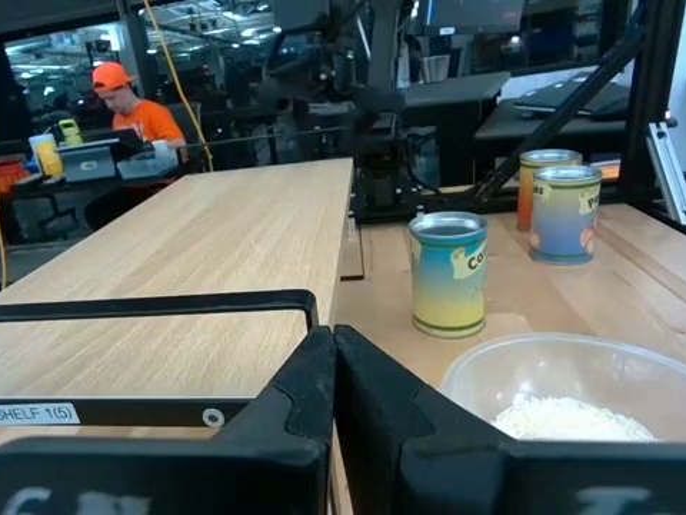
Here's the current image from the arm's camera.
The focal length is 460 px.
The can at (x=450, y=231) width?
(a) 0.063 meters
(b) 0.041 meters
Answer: a
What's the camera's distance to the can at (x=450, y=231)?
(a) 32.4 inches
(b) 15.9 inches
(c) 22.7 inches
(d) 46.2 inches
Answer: b
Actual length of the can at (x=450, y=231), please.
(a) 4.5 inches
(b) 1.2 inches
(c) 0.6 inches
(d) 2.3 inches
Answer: a
